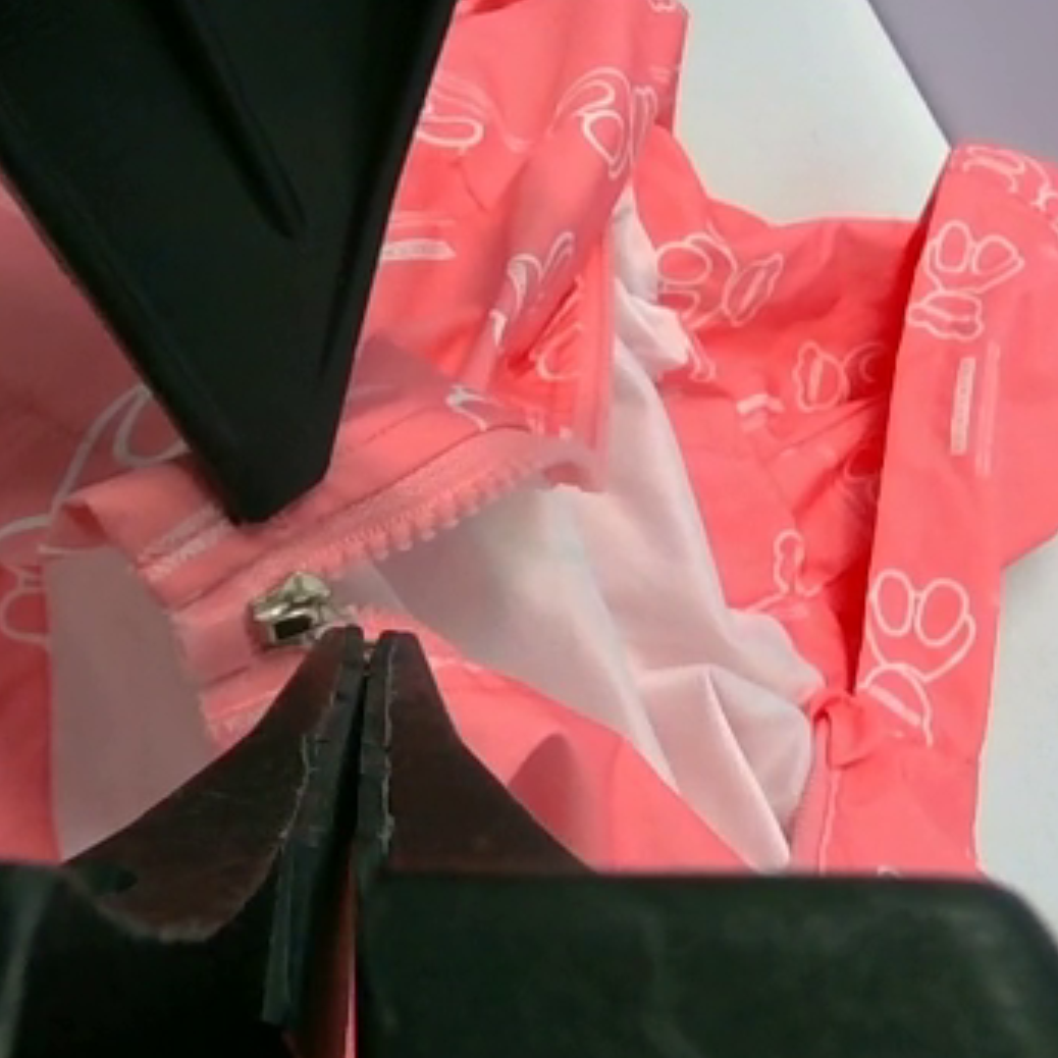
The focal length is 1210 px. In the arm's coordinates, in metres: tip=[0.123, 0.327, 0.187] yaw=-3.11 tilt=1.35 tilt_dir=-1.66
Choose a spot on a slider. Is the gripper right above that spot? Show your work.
Slider: pixel (292, 610)
Spot straight below the gripper: (38, 864)
Offset right in the image ≈ -0.004 m
Offset up in the image ≈ 0.011 m
Image right, in the arm's axes = (cos(yaw), sin(yaw)) = (cos(-3.11), sin(-3.11)) = (-1.000, -0.032)
Image up, in the arm's axes = (-sin(yaw), cos(yaw)) = (0.032, -1.000)
Move = offset right · image right + offset up · image up = -0.004 · (-1.000, -0.032) + 0.011 · (0.032, -1.000) = (0.004, -0.011) m
Goal = tip + move = (0.123, 0.327) + (0.004, -0.011) = (0.127, 0.316) m
Length of the move = √(0.004² + (-0.011)²) = 0.012 m
Lined up (within 0.02 m)? 0.012 < 0.02, so yes
